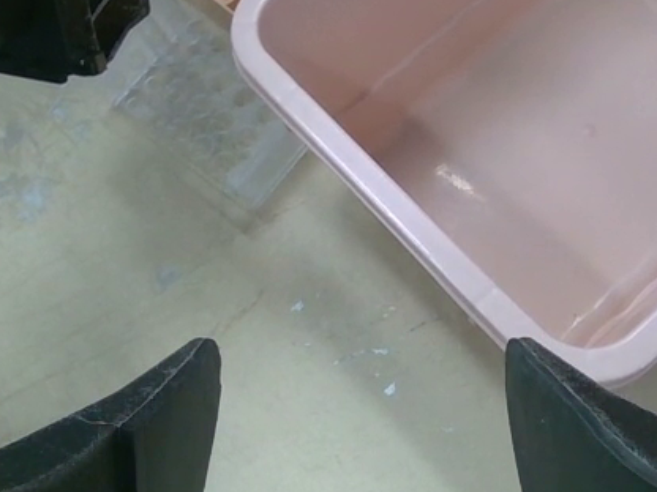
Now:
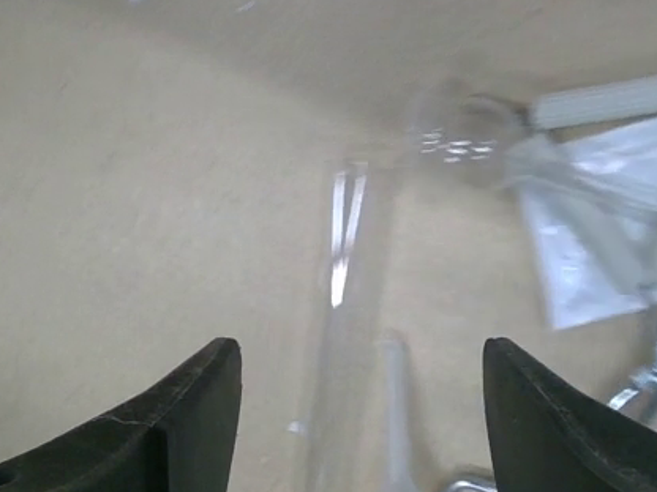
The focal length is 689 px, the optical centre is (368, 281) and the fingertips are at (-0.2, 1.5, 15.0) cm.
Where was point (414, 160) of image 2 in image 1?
out of view
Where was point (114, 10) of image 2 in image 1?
[371, 392]
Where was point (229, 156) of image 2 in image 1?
out of view
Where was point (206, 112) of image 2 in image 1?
[392, 472]
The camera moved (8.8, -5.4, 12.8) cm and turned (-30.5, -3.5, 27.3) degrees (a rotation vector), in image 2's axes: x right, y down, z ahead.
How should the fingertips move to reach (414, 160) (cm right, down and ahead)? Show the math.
Same point in image 1: out of view, so can't triangulate
Estimated depth ≈ 22.1 cm
Right of the camera = (x - centre x) · depth / focal length = (414 - 368) · 22.1 / 689 = 1.5 cm
Down from the camera = (y - centre y) · depth / focal length = (160 - 281) · 22.1 / 689 = -3.9 cm
From the fingertips = (right, down, depth) - fingertips = (1.5, -3.9, 22.1) - (-0.2, 1.5, 15.0) = (1.7, -5.4, 7.1) cm
Would the fingertips close on that exact spot? no
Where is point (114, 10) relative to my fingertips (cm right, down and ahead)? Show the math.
Same point in image 1: (371, 392)
Lens distortion: small
Without the rotation = (371, 392) rotated by (30.5, 3.5, -27.3) degrees = (376, 0)
Parallax in x = 376 - 114 = 262 px
Pixels from centre = 376 - 368 = 8 px
Depth = (focal length · move right - pixels from centre · move ahead) / parallax = (689 · 8.8 - 8 · 12.8) / 262 = (6063.2 - 102.4) / 262 = 5960.8 / 262 = 22.8 cm
Right of the camera = (x - centre x) · depth / focal length = (114 - 368) · 22.8 / 689 = -8.4 cm
Down from the camera = (y - centre y) · depth / focal length = (10 - 281) · 22.8 / 689 = -9.0 cm
From the fingertips = (right, down, depth) - fingertips = (-8.4, -9.0, 22.8) - (-0.2, 1.5, 15.0) = (-8.2, -10.5, 7.8) cm
Would the fingertips close on that exact spot? no
